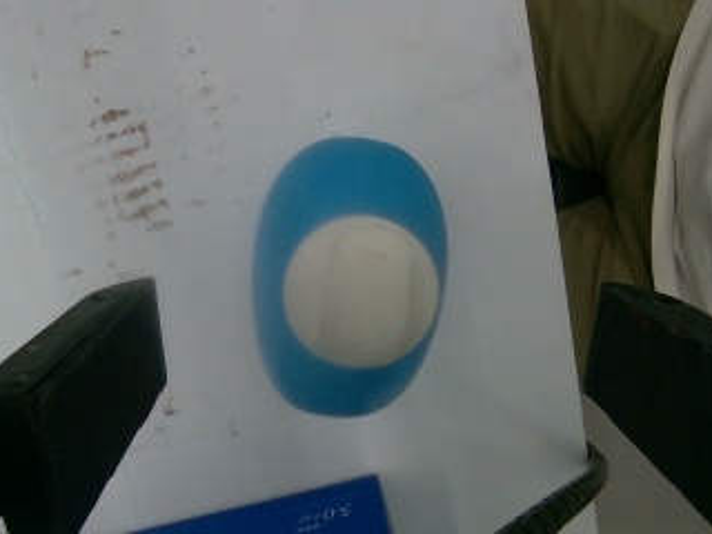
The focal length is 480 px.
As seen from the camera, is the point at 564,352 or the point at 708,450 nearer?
the point at 708,450

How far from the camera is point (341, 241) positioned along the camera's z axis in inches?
4.10

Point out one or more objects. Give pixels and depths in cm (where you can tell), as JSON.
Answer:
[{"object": "blue box", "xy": [265, 521]}, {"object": "bottle", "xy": [350, 274], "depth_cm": 10.2}]

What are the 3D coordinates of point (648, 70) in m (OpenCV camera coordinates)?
(0.237, -0.160, 0.407)

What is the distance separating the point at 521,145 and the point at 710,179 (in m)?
0.189

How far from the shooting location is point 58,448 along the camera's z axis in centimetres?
6.1

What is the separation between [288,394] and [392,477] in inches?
8.11

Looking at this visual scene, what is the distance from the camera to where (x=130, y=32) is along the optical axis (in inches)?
10.18

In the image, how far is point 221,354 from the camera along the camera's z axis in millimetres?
292

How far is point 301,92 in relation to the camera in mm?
274

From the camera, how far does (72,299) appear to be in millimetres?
277

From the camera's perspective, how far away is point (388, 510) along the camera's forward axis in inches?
12.61

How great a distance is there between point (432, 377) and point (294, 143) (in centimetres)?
16.7

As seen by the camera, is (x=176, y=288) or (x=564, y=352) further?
(x=564, y=352)

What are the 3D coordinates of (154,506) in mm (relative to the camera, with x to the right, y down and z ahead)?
(-130, 154, 301)

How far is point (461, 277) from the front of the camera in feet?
0.991

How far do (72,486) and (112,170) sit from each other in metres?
0.243

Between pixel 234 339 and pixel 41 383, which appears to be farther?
pixel 234 339
